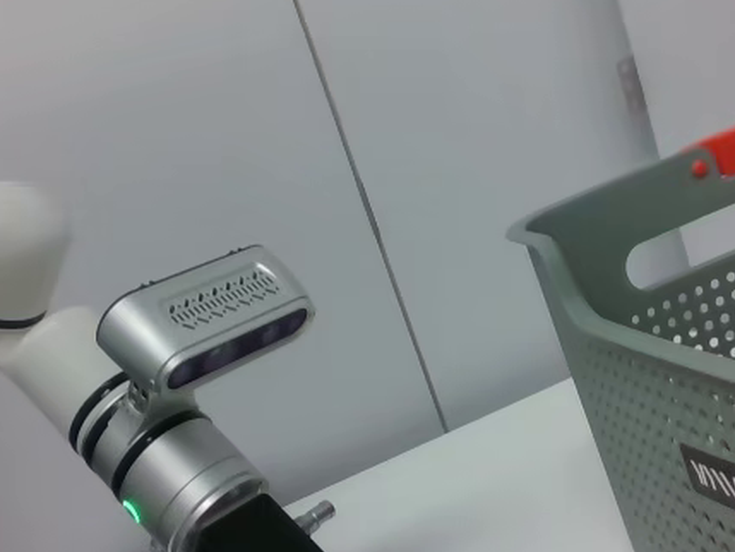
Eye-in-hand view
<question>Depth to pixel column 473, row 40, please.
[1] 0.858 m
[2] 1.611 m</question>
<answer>1</answer>
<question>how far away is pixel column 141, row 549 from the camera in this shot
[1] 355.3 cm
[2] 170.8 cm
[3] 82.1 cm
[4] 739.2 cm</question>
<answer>3</answer>
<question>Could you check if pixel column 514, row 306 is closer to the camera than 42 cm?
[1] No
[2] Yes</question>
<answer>1</answer>
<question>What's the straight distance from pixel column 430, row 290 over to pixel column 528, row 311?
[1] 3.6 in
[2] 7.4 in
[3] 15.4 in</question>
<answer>1</answer>
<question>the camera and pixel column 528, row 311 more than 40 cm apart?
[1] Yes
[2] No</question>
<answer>1</answer>
